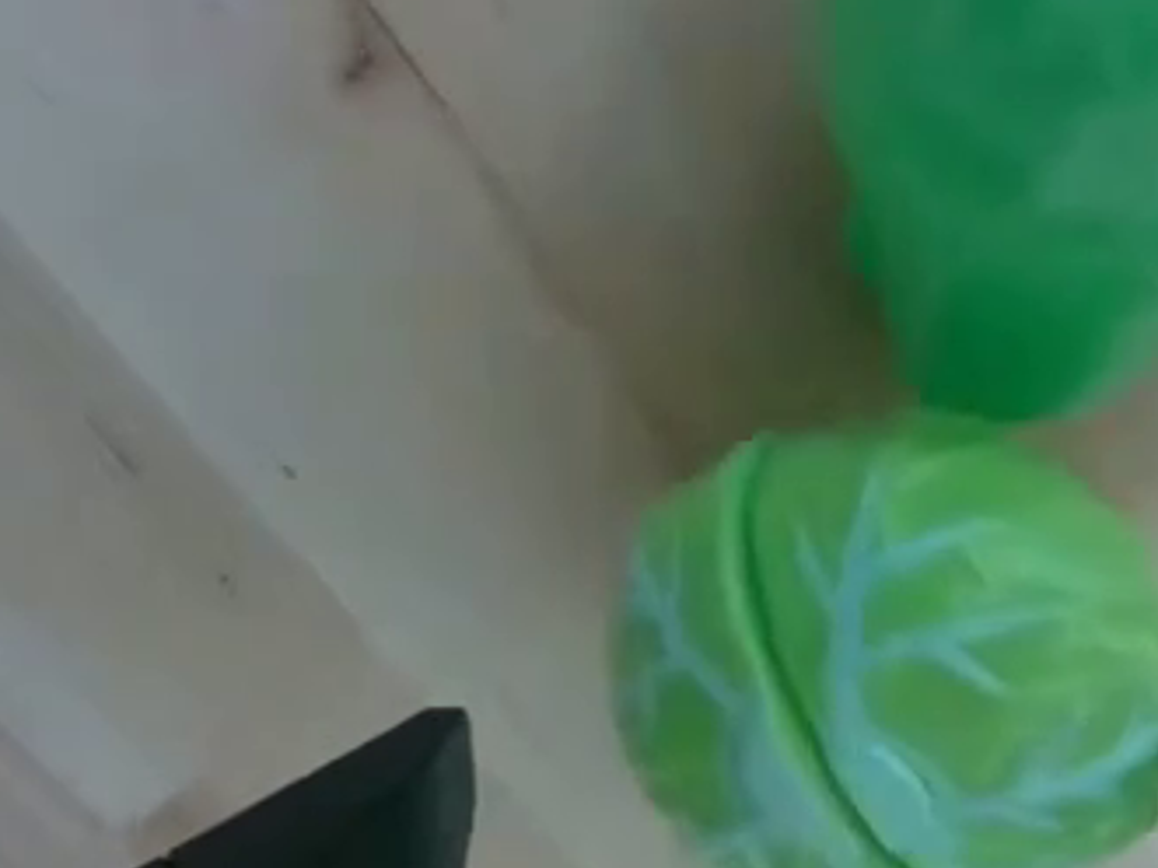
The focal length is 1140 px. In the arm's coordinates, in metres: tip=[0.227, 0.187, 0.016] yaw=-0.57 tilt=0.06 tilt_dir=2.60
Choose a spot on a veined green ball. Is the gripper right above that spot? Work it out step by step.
Veined green ball: at (900, 715)
Going straight down, the gripper lands at: (860, 757)
Offset right in the picture ≈ 0.002 m
Offset up in the picture ≈ 0.014 m
Picture right, in the arm's axes = (cos(yaw), sin(yaw)) = (cos(-0.57), sin(-0.57)) = (0.842, -0.540)
Picture up, in the arm's axes = (-sin(yaw), cos(yaw)) = (0.540, 0.842)
Move = offset right × picture right + offset up × picture up = 0.002 × (0.842, -0.540) + 0.014 × (0.540, 0.842) = (0.009, 0.011) m
Target = tip + move = (0.227, 0.187) + (0.009, 0.011) = (0.236, 0.198) m
Length of the move = √(0.009² + 0.011²) = 0.014 m
Lined up (within 0.02 m)? 0.014 < 0.02, so yes
